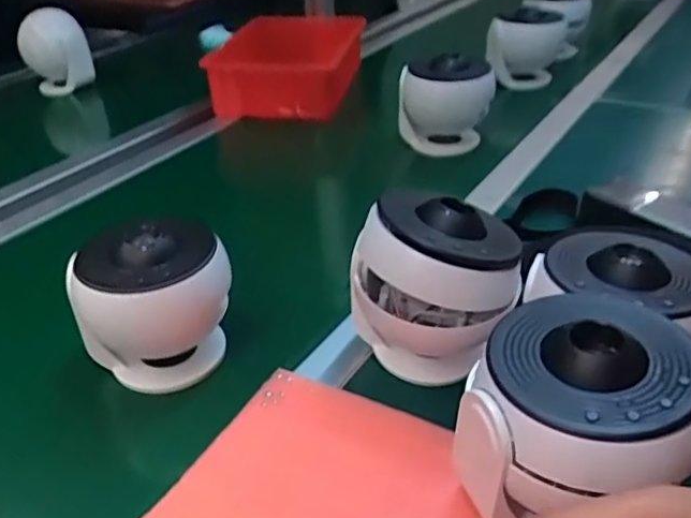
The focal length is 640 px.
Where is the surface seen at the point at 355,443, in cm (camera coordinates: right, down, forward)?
(0.7, 12.6, 43.1)

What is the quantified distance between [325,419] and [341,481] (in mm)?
47

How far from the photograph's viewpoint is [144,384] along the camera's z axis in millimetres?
496

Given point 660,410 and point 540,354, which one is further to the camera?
point 540,354

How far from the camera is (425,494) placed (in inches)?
15.77

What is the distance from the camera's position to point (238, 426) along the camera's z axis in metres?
0.445

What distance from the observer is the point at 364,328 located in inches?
19.90

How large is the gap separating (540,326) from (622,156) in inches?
27.58

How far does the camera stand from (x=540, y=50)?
2.986ft

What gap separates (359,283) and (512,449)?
18.0 cm

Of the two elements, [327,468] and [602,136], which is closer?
[327,468]

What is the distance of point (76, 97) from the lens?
1162 millimetres

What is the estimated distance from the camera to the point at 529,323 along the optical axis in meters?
0.349

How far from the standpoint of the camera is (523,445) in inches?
12.28

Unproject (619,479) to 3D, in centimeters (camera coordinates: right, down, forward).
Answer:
(12.6, 10.2, 29.5)

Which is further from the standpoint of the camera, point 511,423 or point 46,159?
point 46,159

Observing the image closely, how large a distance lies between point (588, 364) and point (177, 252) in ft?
0.975

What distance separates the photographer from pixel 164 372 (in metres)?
0.501

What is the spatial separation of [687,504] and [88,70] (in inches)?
45.88

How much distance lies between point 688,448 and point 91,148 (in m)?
1.152

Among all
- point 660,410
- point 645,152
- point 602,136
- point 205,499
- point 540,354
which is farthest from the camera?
point 645,152

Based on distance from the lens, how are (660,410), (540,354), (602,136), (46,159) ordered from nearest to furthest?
(660,410)
(540,354)
(602,136)
(46,159)

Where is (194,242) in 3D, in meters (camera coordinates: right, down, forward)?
(-0.117, -0.012, 0.490)
